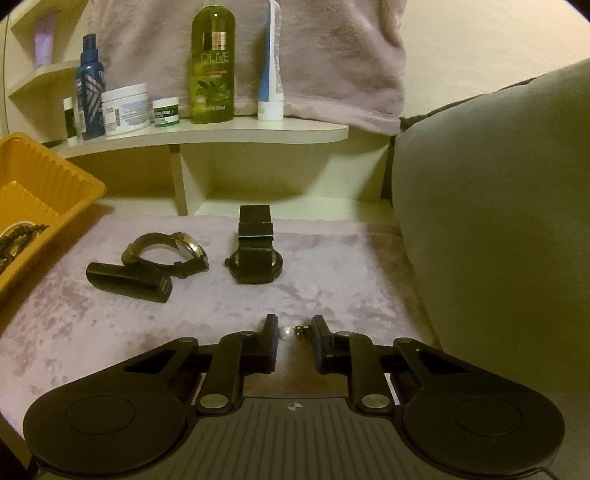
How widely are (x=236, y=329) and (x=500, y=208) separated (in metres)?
0.17

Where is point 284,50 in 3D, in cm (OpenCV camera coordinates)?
(-0.9, -22.2, 24.1)

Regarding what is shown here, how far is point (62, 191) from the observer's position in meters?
0.25

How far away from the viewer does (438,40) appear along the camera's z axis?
9.24 inches

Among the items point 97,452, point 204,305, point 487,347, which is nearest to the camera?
point 97,452

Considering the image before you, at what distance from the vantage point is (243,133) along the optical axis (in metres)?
0.23

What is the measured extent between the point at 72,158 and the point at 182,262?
0.27 m

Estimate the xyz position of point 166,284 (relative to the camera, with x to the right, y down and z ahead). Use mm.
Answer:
(-91, 22, 184)

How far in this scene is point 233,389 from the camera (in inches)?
2.38

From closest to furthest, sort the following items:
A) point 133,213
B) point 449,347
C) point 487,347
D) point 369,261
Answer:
point 487,347
point 449,347
point 369,261
point 133,213

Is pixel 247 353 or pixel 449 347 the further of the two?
pixel 449 347

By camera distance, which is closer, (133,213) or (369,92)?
(369,92)

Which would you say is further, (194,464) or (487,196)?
(487,196)

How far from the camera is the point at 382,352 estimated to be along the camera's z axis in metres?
0.08

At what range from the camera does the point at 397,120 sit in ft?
0.90

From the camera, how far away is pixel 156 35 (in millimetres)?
228

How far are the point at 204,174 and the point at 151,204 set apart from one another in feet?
0.28

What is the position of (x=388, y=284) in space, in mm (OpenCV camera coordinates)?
(75, 24, 207)

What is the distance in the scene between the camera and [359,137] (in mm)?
302

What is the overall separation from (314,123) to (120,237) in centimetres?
23.6

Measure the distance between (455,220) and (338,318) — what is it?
101mm

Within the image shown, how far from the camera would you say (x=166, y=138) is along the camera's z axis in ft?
0.77

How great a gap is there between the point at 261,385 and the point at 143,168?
34.8 centimetres
